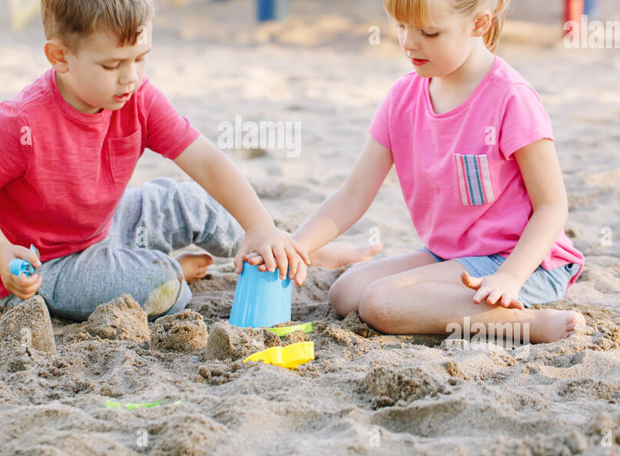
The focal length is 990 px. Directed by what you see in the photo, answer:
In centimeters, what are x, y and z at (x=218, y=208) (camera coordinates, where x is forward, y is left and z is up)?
(277, 26, 5)

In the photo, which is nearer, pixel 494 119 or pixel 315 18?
pixel 494 119

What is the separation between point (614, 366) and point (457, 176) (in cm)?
57

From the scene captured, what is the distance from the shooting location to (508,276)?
2260mm

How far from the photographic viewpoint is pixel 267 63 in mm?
6096

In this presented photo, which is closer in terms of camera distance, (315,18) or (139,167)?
(139,167)

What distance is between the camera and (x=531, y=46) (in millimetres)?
6609

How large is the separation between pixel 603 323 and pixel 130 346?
1086 mm

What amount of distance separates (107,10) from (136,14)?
0.07 meters

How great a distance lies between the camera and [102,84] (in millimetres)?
2203

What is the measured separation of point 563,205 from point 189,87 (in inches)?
131

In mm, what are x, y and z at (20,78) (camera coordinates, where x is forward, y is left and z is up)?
(5548, 1652, 851)

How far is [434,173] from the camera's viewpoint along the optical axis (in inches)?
95.6

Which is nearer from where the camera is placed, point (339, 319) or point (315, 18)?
point (339, 319)

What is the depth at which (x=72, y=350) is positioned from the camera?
7.27 feet

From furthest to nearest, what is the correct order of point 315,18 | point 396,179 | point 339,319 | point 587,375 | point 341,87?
point 315,18, point 341,87, point 396,179, point 339,319, point 587,375

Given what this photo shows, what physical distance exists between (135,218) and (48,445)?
1034 millimetres

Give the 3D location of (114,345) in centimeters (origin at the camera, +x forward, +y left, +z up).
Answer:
(224, 44, -27)

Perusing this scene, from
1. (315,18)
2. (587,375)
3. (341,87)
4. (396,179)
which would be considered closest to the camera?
(587,375)

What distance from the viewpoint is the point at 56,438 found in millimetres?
1755

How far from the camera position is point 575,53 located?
6.33 meters

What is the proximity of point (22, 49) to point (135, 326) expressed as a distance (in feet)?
15.4

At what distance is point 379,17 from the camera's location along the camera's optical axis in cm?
793
